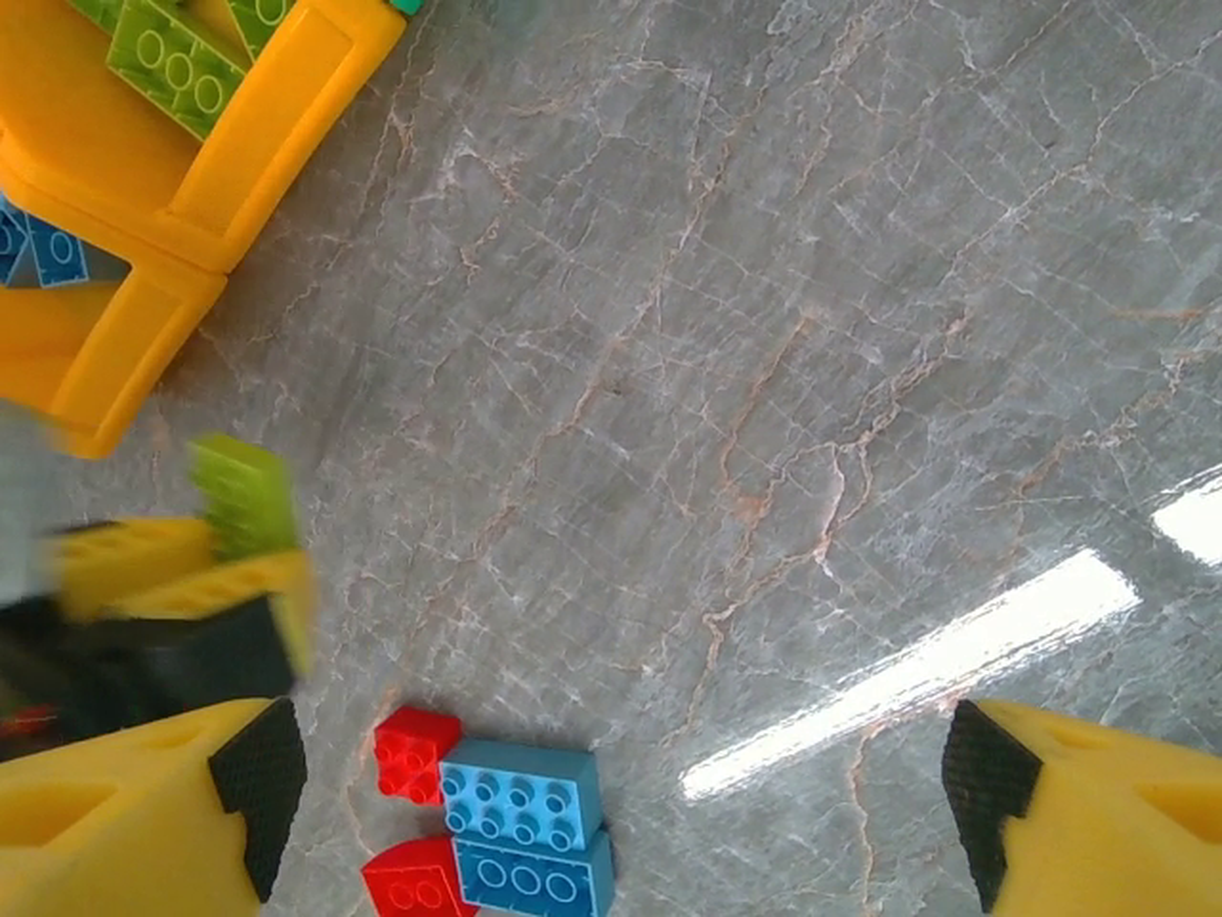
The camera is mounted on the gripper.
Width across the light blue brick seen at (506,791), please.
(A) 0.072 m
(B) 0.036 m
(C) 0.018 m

B

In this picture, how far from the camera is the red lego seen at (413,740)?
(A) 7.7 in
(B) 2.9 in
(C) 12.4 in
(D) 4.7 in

C

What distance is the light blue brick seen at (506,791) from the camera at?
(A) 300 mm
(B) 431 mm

A

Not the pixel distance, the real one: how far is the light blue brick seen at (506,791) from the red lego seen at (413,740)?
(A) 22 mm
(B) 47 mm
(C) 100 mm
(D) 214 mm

B

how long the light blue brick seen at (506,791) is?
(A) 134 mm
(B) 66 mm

B

